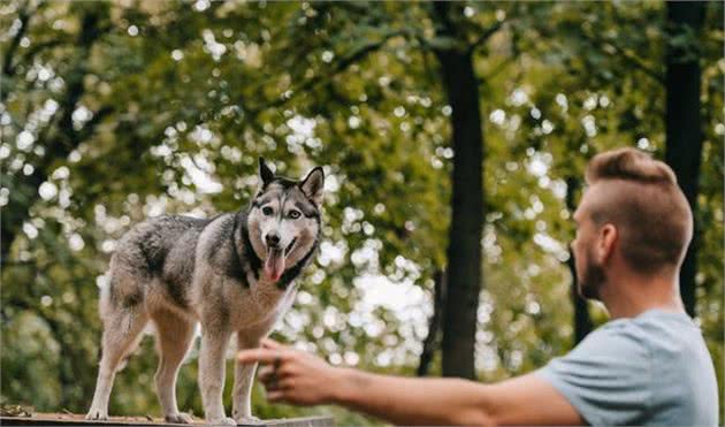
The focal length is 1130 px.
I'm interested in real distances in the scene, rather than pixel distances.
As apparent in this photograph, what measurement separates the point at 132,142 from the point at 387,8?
12.9 ft

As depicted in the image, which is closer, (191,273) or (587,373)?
(587,373)

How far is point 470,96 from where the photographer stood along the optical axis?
1494cm

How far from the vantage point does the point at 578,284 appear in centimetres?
285

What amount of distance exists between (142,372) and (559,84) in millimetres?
8811

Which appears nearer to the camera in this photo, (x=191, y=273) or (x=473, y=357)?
(x=191, y=273)

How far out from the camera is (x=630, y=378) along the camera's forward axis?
252 centimetres

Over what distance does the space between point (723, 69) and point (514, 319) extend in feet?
35.8

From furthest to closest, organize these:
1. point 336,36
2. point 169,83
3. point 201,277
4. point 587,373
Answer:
point 169,83, point 336,36, point 201,277, point 587,373

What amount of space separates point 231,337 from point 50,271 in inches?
466

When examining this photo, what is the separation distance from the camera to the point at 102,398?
23.0 feet

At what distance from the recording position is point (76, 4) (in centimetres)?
1716

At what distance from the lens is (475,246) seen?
1421 centimetres

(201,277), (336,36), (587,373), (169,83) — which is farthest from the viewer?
(169,83)

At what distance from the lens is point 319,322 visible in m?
20.9

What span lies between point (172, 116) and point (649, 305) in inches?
473

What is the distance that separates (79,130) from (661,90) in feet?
29.4

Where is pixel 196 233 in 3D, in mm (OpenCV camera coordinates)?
(-1096, 129, 7469)

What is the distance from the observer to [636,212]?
2.74 metres

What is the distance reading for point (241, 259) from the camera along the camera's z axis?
22.6 feet

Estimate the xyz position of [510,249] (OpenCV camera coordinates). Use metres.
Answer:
(2.50, 0.60, 19.12)

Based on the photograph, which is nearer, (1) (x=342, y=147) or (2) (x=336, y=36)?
(2) (x=336, y=36)

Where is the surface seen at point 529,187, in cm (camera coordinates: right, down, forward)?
(275, -43, 1862)
